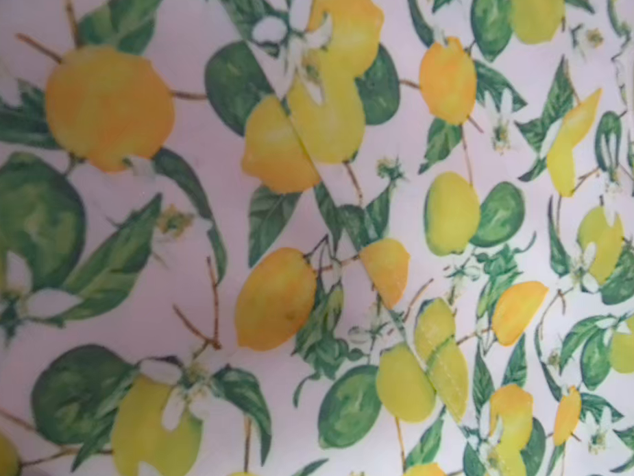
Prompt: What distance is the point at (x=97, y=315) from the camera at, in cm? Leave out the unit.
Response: 9.5

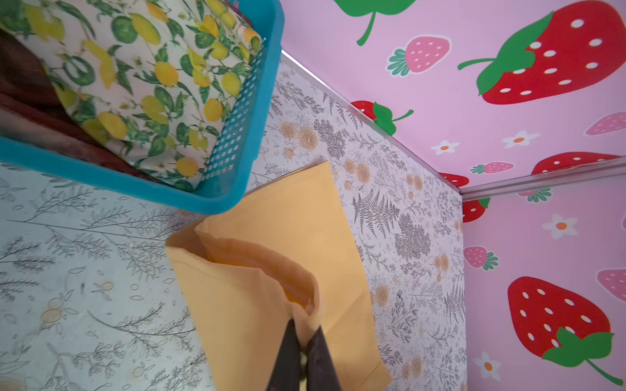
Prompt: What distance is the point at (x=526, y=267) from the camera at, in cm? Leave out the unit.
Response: 58.3

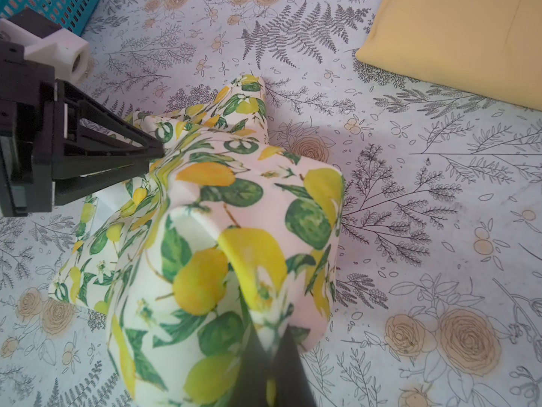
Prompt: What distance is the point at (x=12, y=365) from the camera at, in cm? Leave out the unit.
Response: 25.3

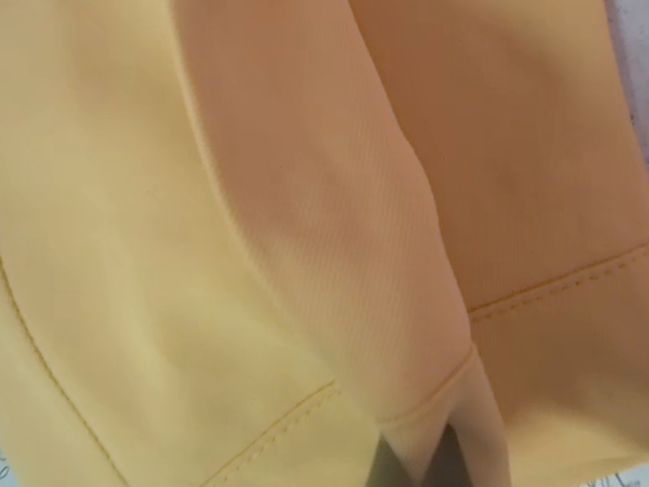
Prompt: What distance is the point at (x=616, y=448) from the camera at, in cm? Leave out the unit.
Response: 13.2

